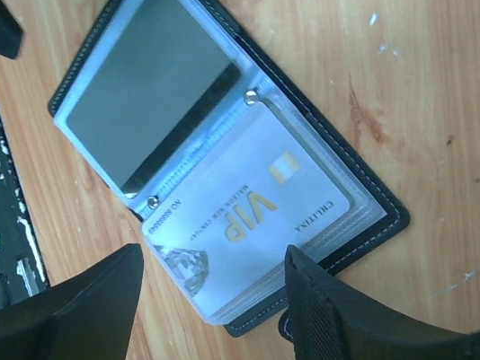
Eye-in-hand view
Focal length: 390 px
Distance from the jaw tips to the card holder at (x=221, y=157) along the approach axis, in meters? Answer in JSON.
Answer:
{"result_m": 0.036}
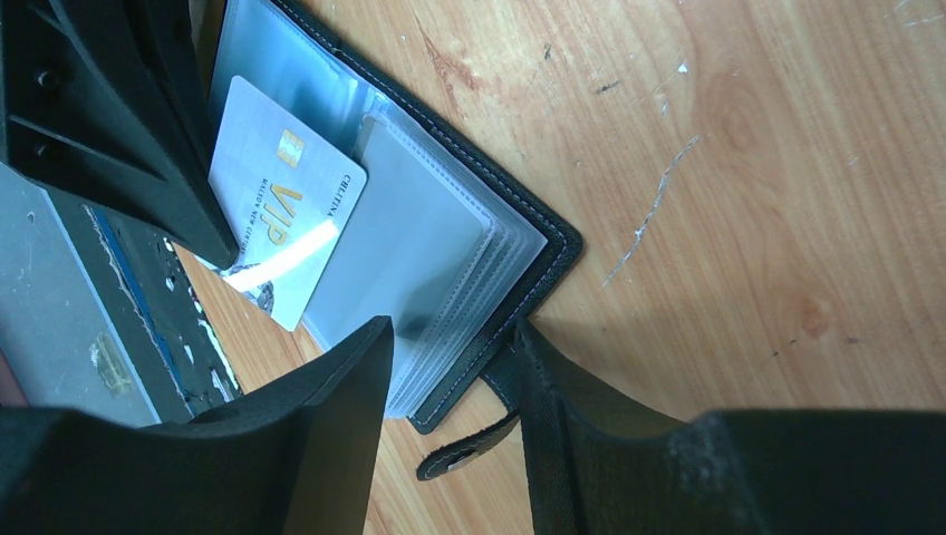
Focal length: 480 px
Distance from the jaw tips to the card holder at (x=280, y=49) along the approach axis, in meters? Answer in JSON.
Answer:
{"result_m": 0.078}
